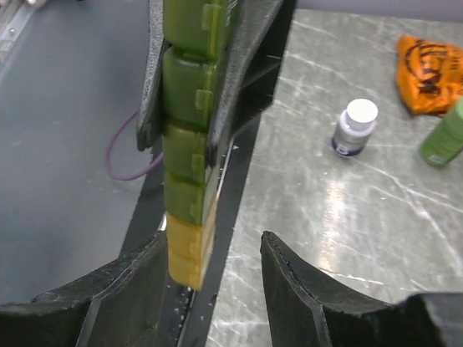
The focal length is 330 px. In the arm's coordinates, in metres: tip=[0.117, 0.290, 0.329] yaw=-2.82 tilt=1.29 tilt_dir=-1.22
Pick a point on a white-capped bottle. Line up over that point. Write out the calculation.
White-capped bottle: pixel (356, 125)
Where the gripper would land: (244, 308)
Error right in the image ≈ 0.158 m
Error up in the image ≈ 0.229 m
Image right, in the arm's axes = (cos(yaw), sin(yaw)) = (cos(-2.82), sin(-2.82)) = (-0.949, -0.316)
Image up, in the arm's axes = (-sin(yaw), cos(yaw)) = (0.316, -0.949)
Move = error right · image right + error up · image up = 0.158 · (-0.949, -0.316) + 0.229 · (0.316, -0.949) = (-0.078, -0.267) m
Goal = tip + move = (0.117, 0.290) + (-0.078, -0.267) = (0.039, 0.023) m
Length of the move = √((-0.078)² + (-0.267)²) = 0.278 m
Lined up before the move (within 0.02 m)? 0.278 ≥ 0.02, so no
